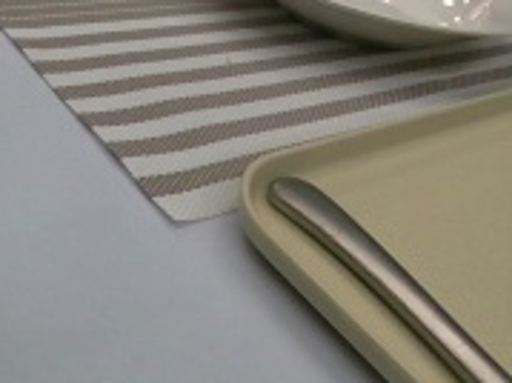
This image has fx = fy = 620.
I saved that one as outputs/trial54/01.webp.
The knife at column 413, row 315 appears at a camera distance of 18.9 cm.
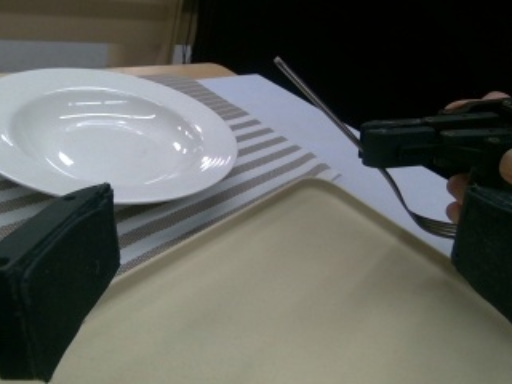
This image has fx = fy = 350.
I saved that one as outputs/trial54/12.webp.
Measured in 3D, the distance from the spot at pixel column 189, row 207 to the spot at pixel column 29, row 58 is 213.4 cm.
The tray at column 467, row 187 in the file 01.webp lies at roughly 26.7 cm from the camera.
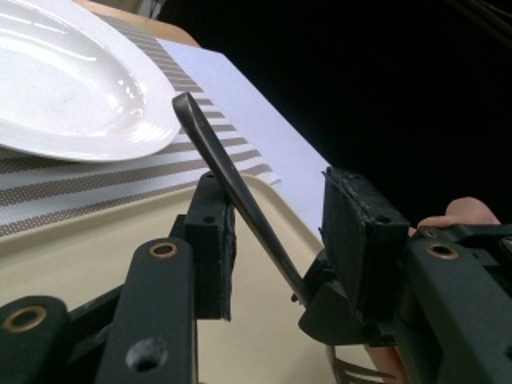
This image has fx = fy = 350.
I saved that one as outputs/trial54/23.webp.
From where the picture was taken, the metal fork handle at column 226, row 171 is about 8.9 cm away.
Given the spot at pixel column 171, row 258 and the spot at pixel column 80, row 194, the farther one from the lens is the spot at pixel column 80, row 194.
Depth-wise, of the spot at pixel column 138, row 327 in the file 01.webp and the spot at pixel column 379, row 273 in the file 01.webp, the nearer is the spot at pixel column 138, row 327 in the file 01.webp.
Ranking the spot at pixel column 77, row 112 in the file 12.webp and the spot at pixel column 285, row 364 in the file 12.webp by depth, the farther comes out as the spot at pixel column 77, row 112 in the file 12.webp.
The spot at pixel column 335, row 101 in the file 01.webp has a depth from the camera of 30.7 cm.
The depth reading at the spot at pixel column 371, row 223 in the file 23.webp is 7.4 cm.
